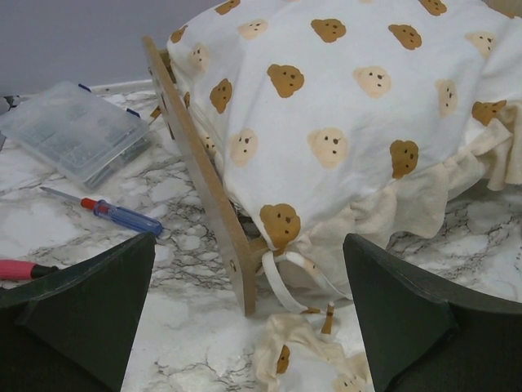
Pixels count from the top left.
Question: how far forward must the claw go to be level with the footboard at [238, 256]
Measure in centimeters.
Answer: 4.9 cm

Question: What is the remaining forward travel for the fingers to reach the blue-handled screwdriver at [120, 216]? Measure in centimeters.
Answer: 17.4 cm

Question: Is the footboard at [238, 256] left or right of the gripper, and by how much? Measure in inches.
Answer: left: 0.5 in

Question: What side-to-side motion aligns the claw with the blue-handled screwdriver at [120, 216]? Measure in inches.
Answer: left: 7.2 in

